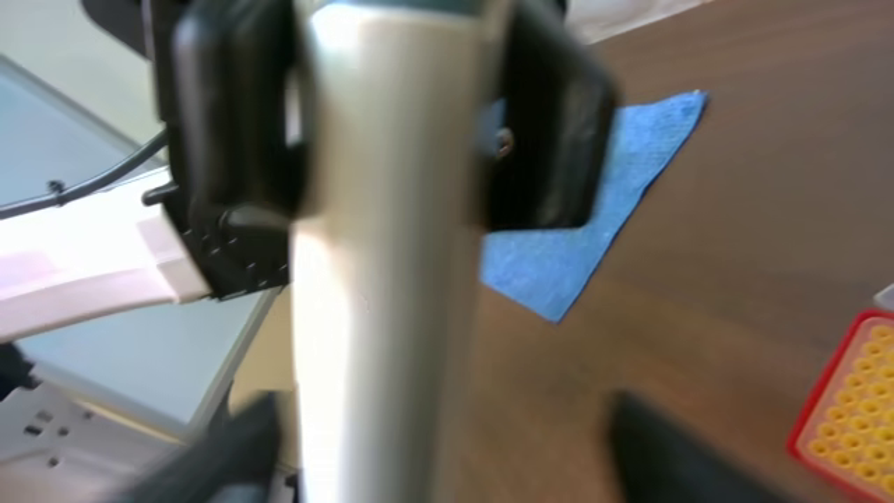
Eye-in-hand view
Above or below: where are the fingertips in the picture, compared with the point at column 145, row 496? above
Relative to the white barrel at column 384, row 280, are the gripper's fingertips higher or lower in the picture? lower
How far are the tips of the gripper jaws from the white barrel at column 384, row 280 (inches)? 1.6 inches
